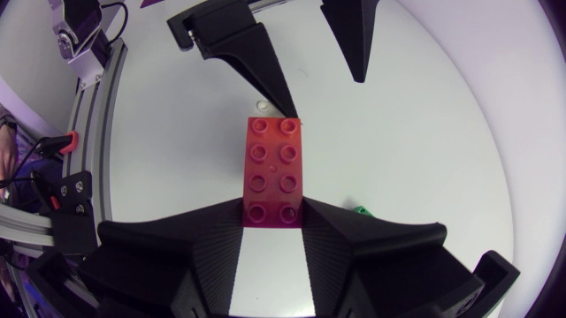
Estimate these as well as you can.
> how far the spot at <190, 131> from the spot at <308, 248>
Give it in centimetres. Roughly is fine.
The real-world distance between the spot at <190, 131> and the spot at <308, 248> is approximately 21 centimetres.
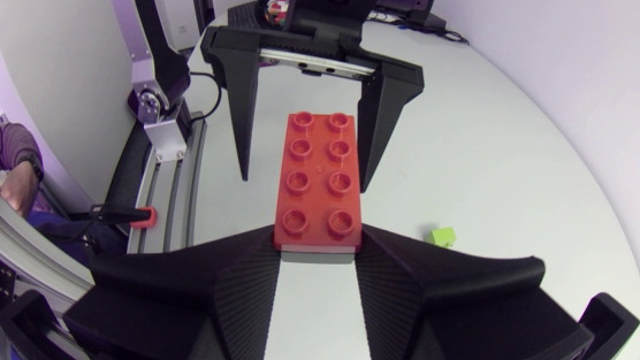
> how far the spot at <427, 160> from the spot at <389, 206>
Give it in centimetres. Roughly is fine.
The real-world distance between the spot at <427, 160> and the spot at <389, 206> is approximately 12 centimetres.
